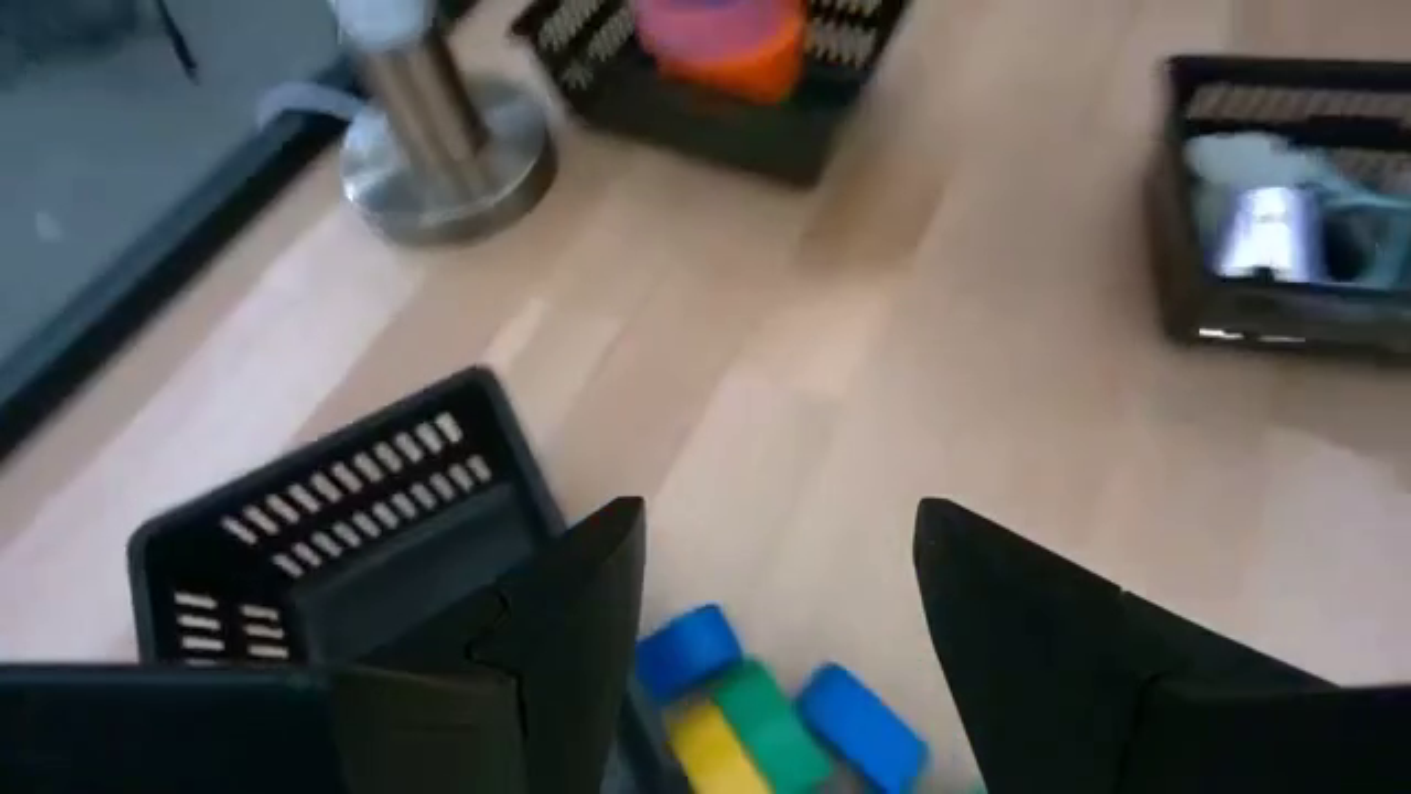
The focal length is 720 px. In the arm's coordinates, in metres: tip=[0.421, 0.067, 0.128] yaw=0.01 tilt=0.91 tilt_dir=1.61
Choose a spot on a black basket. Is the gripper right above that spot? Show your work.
Black basket: pixel (772, 140)
Spot straight below the gripper: (763, 682)
Gap right in the image ≈ 0.012 m
Gap up in the image ≈ 0.212 m
Image right, in the arm's axes = (cos(yaw), sin(yaw)) = (cos(0.01), sin(0.01)) = (1.000, 0.010)
Image up, in the arm's axes = (-sin(yaw), cos(yaw)) = (-0.010, 1.000)
Move = gap right × image right + gap up × image up = 0.012 × (1.000, 0.010) + 0.212 × (-0.010, 1.000) = (0.010, 0.212) m
Goal = tip + move = (0.421, 0.067) + (0.010, 0.212) = (0.431, 0.279) m
Length of the move = √(0.010² + 0.212²) = 0.212 m
Lined up (within 0.02 m)? 0.212 ≥ 0.02, so no
